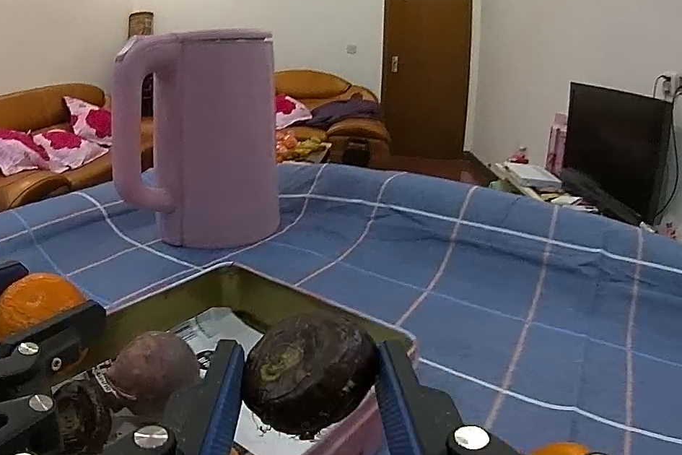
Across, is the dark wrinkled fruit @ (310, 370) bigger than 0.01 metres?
yes
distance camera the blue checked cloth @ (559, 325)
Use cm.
30.3 centimetres
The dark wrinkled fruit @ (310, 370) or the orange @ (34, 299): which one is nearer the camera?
the dark wrinkled fruit
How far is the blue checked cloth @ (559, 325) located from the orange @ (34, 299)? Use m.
0.347 metres
